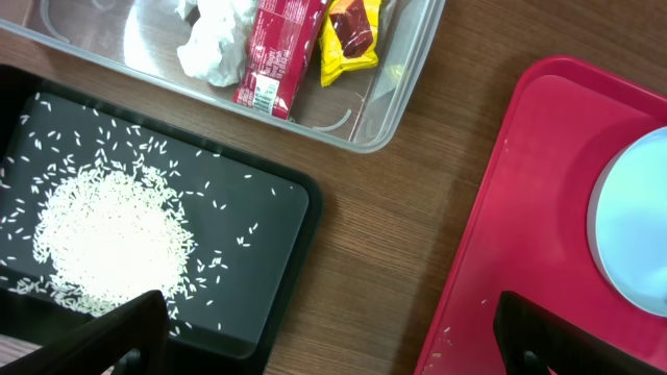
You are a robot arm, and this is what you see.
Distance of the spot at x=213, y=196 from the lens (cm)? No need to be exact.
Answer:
Roughly 29 cm
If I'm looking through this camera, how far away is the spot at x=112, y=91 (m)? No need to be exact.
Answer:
Roughly 0.28 m
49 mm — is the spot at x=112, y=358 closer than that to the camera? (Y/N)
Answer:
N
